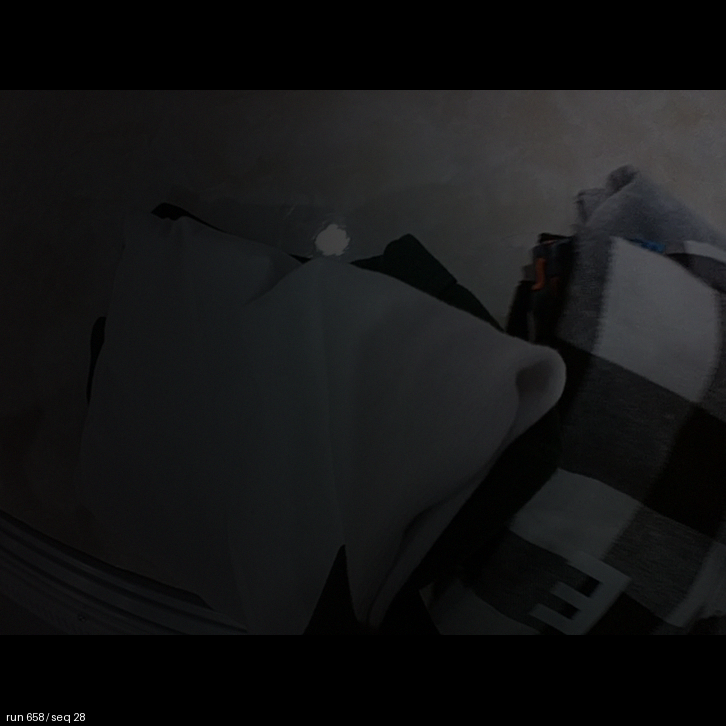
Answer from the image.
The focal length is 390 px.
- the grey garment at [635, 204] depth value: 15.3 cm.
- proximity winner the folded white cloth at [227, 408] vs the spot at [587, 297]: The spot at [587, 297].
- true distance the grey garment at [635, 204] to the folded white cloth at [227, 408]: 22.0 cm.
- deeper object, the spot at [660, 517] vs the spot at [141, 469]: The spot at [141, 469].
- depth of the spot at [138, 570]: 23.4 cm.
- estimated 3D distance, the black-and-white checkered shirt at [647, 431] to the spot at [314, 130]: 21.4 cm.
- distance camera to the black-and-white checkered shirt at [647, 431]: 9.3 cm.
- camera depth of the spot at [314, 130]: 19.3 cm.
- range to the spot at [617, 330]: 9.5 cm.
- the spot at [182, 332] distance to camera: 16.5 cm.
